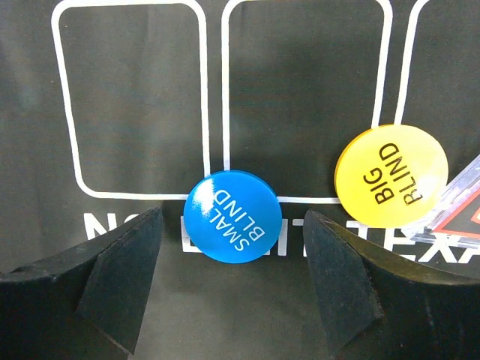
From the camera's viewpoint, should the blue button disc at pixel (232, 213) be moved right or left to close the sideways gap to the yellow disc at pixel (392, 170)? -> right
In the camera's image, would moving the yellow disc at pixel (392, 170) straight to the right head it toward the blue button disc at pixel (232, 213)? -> no
